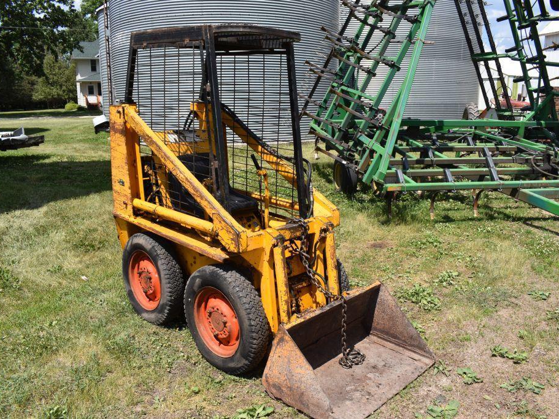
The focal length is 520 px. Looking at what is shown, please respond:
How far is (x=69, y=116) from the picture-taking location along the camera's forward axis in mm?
37168

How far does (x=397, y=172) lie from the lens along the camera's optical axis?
7.86 m

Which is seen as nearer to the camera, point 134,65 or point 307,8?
point 134,65

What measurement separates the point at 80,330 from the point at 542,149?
839cm

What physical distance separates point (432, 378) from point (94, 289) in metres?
3.64

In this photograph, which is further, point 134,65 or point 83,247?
point 83,247

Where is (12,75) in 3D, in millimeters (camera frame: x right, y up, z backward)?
(-22221, 11191, -43764)

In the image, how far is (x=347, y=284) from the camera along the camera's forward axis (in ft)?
15.2

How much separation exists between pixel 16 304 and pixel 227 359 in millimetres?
2640

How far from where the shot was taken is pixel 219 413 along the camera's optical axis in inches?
141

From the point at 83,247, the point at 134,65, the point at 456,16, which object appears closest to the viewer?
the point at 134,65

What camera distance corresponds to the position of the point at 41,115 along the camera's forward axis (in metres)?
39.8

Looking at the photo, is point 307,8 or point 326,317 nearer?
point 326,317

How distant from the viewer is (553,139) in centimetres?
1075

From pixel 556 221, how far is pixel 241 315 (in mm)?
6312

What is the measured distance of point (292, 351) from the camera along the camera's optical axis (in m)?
3.48

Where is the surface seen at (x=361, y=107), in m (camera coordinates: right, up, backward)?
(1.61, 2.02, -10.26)

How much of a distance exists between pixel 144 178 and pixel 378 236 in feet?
11.8

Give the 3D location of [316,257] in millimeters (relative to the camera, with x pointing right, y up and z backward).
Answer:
(300, -395, -4234)

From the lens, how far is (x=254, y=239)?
3703 millimetres

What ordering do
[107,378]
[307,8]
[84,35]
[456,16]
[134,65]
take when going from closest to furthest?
[107,378] → [134,65] → [307,8] → [456,16] → [84,35]

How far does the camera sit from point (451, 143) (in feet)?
33.8

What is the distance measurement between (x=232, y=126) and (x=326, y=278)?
1819 millimetres
